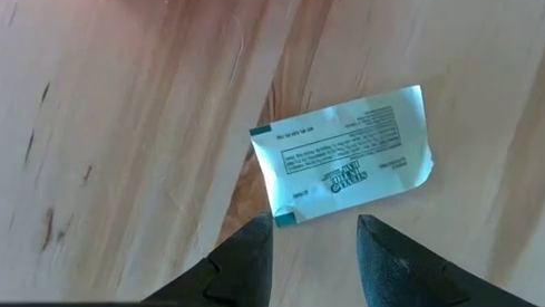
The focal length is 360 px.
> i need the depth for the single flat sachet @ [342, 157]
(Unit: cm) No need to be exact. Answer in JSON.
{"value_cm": 12}
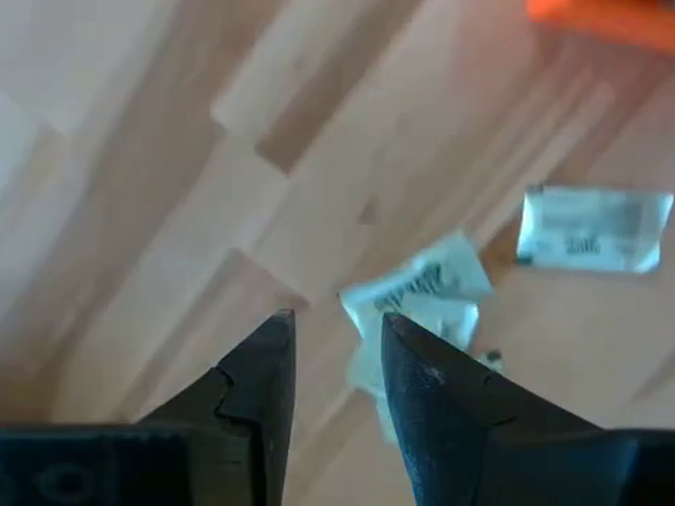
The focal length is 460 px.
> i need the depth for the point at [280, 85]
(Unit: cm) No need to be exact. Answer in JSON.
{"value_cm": 19}
